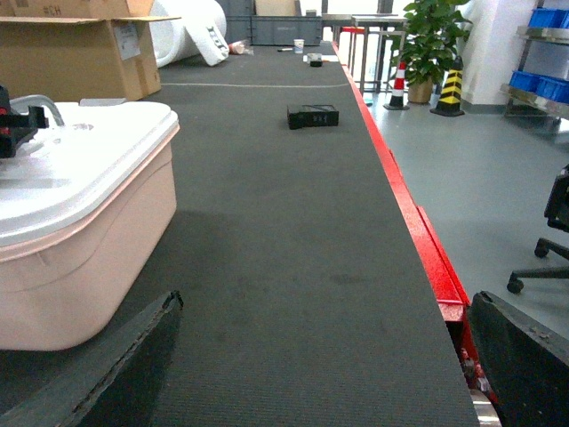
Report the depth value at the surface at <109, 173>. Use a full sentence. The depth of the surface at <109, 173> is 32 cm.
Need to know if the surface at <290, 109> is further from the camera than the surface at <100, 114>. True or false? True
Camera distance of the surface at <338, 358>? Use a full sentence. In this image, the depth of the surface at <338, 358> is roughly 33 cm.
Please give distance of the surface at <76, 164> from the surface at <414, 385>. Use a full sentence. Measured point to point, the surface at <76, 164> and the surface at <414, 385> are 35 cm apart.
